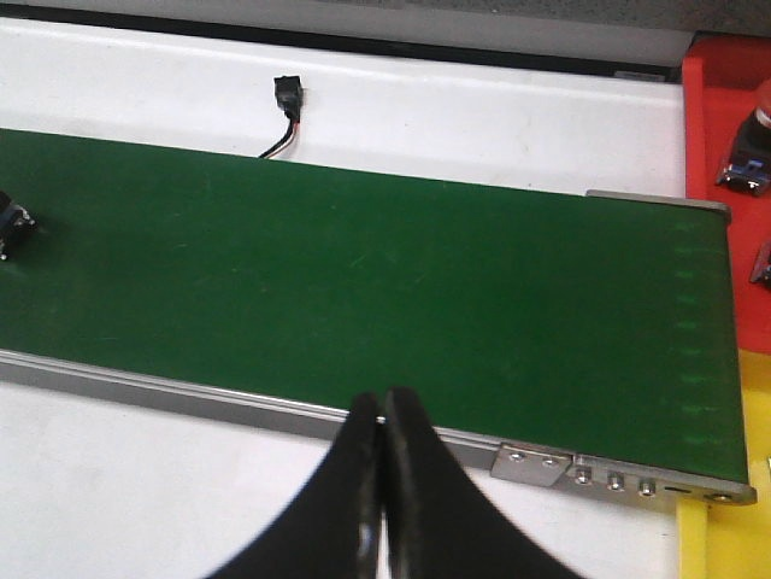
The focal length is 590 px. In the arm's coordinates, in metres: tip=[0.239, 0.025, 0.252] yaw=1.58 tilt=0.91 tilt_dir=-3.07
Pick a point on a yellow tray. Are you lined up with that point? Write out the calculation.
Yellow tray: pixel (723, 544)
Spot straight below the gripper: (428, 553)
Error right in the picture ≈ 0.152 m
Error up in the picture ≈ 0.010 m
Picture right, in the arm's axes = (cos(yaw), sin(yaw)) = (cos(1.58), sin(1.58)) = (-0.009, 1.000)
Picture up, in the arm's axes = (-sin(yaw), cos(yaw)) = (-1.000, -0.009)
Move = error right · picture right + error up · picture up = 0.152 · (-0.009, 1.000) + 0.010 · (-1.000, -0.009) = (-0.011, 0.152) m
New position = tip + move = (0.239, 0.025) + (-0.011, 0.152) = (0.228, 0.177) m
Distance to move = √((-0.011)² + 0.152²) = 0.152 m
Lined up (within 0.02 m)? 0.152 ≥ 0.02, so no
